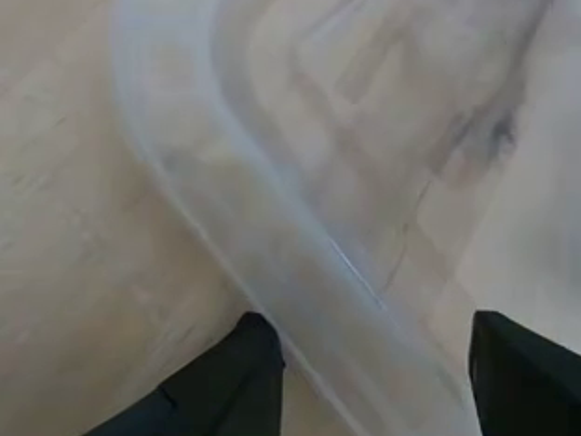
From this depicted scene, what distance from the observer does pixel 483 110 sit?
0.403ft

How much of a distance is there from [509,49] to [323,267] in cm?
6.5

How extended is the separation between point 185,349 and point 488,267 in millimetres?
63

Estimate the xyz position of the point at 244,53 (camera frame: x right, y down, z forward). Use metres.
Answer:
(-0.008, -0.028, 0.104)

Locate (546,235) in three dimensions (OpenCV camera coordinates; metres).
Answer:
(0.054, 0.004, 0.124)

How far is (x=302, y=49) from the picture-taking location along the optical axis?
10.9 cm

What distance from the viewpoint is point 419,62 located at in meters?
0.12

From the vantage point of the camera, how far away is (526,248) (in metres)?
0.12

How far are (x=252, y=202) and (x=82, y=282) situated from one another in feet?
0.10

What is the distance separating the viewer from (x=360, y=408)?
0.10 m

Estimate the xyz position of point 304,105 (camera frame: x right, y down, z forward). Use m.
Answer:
(0.003, -0.020, 0.108)

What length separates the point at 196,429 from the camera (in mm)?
64

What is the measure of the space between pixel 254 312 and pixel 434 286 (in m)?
0.04

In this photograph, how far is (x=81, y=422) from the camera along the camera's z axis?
77mm

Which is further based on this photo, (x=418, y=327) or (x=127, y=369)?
(x=418, y=327)

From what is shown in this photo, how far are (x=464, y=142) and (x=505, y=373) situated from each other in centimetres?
5.2

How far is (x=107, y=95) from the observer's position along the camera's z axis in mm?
91

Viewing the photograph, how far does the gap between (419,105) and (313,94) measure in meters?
0.02

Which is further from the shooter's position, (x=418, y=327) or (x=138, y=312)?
(x=418, y=327)

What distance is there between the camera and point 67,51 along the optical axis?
91 mm
